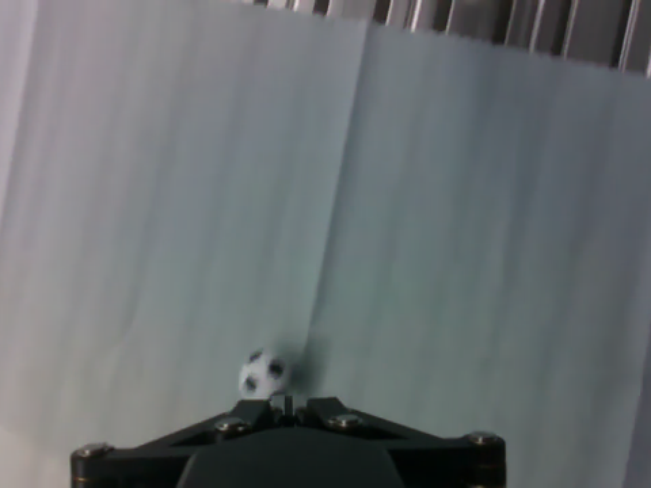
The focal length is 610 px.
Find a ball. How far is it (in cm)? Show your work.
Location: (263, 378)
Edges: (240, 374), (290, 374)
Span in pixels = 290 - 240 = 50 px
Real span ≈ 3.2 cm
Distance from the camera = focal length × real span / span in pixels = 610 × 3.2 / 50 = 39.0 cm
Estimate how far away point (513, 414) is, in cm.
40.8
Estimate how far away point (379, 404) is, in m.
0.41
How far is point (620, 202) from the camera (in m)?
0.41
